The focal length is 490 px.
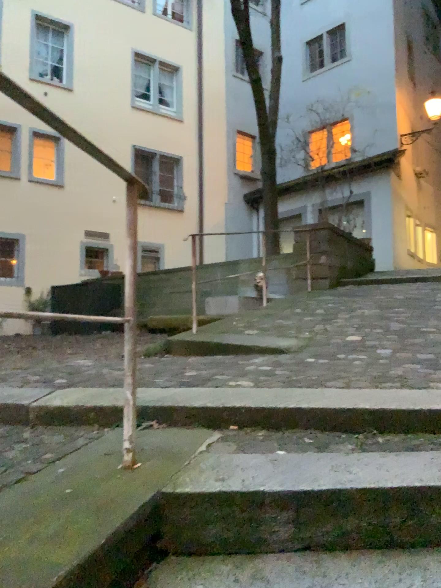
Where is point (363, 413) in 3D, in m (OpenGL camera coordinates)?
(0.57, -0.50, -1.94)

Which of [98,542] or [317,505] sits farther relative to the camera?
[317,505]

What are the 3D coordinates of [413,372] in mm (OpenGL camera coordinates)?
(960, -418, -2432)

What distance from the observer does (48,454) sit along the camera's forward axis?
61.7 inches

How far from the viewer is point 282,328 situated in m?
3.80

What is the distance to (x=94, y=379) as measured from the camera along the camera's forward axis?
2.53 metres

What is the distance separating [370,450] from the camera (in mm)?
1619

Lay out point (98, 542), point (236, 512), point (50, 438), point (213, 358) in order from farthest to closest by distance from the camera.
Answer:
point (213, 358) > point (50, 438) > point (236, 512) > point (98, 542)

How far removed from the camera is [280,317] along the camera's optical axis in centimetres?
429

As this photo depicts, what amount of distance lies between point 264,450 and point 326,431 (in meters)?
0.33

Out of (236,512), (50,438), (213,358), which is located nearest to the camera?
(236,512)

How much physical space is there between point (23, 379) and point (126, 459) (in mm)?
1252

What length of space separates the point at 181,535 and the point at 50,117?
109 cm

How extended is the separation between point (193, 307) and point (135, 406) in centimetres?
187

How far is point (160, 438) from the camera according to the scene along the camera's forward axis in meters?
1.75

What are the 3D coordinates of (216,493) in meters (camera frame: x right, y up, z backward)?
(-0.01, -0.55, -1.30)

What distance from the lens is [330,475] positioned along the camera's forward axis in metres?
1.41

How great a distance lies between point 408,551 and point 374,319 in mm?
2675

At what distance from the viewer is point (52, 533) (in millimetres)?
1004

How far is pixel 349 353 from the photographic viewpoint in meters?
2.88

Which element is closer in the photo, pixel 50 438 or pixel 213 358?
pixel 50 438

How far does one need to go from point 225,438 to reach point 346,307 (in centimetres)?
290
